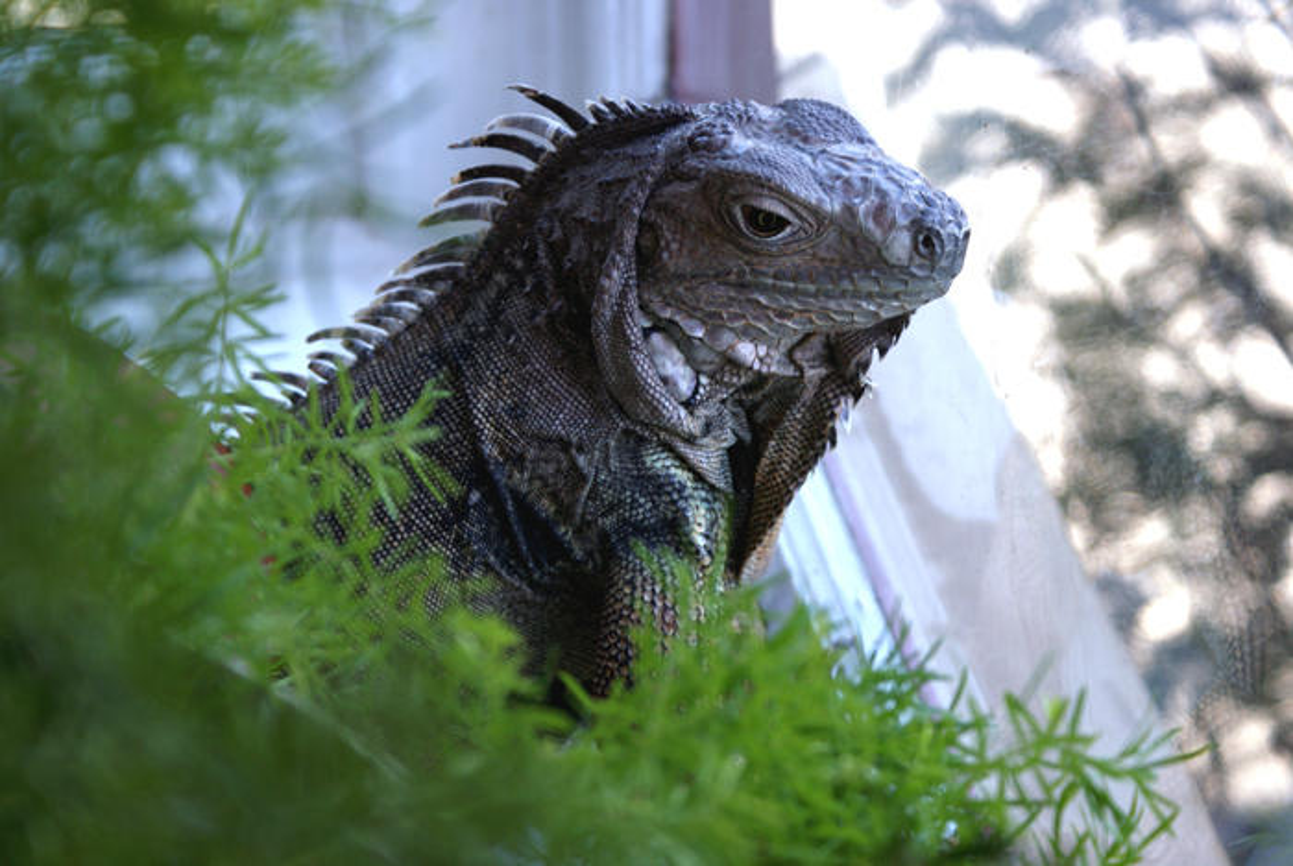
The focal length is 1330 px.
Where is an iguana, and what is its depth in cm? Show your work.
Pixel: (638, 351)
Edges: (383, 562), (865, 130)
Size in the image = sqrt((865 - 383)**2 + (562 - 130)**2) = 647 px
Real size ~ 16.0 cm
Depth = focal length * real size / size in the image = 1330 * 16.0 / 647 = 32.9 cm
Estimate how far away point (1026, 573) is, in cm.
35.3
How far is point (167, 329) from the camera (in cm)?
18.7
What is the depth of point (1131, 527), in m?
0.33
